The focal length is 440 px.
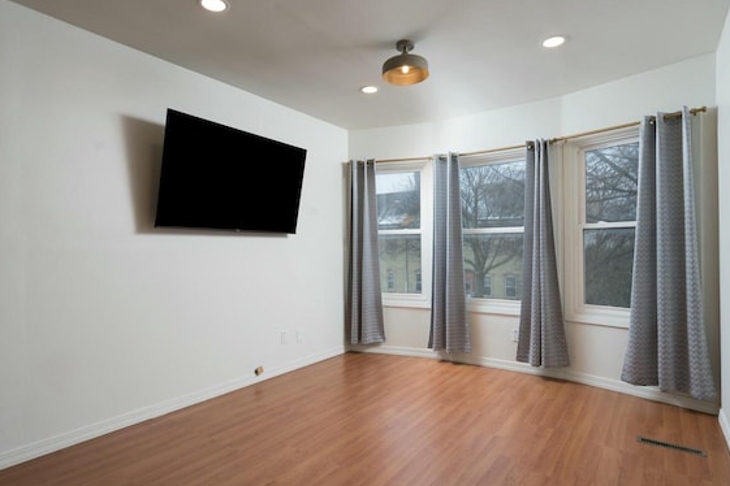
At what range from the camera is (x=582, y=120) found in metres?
4.02

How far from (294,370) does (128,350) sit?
68.9 inches

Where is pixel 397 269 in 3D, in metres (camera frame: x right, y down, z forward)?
(0.38, 0.32, 5.24)

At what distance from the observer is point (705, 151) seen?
3279 millimetres

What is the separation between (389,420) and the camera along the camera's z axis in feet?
10.3

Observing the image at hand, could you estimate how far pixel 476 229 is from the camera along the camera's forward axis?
15.7ft

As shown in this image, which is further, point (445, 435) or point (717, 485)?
point (445, 435)

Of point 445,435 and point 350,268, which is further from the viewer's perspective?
point 350,268

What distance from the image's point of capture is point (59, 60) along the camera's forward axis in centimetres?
273

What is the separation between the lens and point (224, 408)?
3364 millimetres

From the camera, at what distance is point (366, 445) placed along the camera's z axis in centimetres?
274

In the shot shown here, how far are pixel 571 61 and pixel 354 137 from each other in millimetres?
2564

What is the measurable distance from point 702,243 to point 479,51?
2.15m

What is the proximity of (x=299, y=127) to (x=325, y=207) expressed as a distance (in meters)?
0.91

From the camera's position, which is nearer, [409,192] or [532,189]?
[532,189]

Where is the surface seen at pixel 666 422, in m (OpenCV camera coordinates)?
(2.09, 1.25, 3.08)

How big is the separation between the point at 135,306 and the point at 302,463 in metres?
1.61

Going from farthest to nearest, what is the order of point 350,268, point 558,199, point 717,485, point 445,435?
point 350,268 > point 558,199 > point 445,435 > point 717,485

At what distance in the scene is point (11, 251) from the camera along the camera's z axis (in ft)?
8.15

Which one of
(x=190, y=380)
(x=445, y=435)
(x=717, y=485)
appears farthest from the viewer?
(x=190, y=380)

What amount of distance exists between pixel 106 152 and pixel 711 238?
430 cm

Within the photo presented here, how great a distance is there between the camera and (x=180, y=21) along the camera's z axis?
8.95 feet

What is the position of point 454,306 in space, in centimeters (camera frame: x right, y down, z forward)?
(93, 66, 461)
